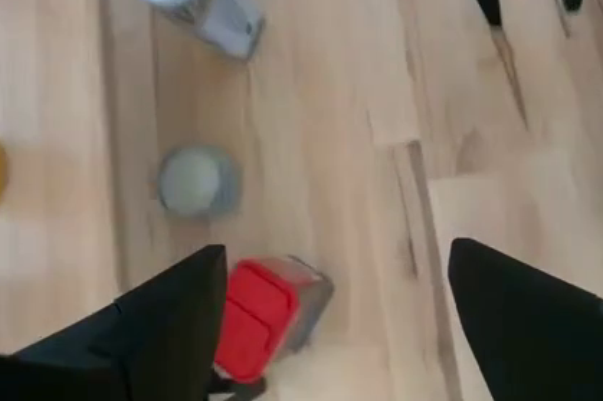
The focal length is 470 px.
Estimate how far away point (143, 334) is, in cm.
6.5
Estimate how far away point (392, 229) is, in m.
0.331
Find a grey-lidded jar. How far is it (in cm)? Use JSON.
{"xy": [195, 181], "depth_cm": 35.3}
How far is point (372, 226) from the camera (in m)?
0.337
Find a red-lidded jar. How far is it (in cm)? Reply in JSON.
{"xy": [259, 319], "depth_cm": 27.2}
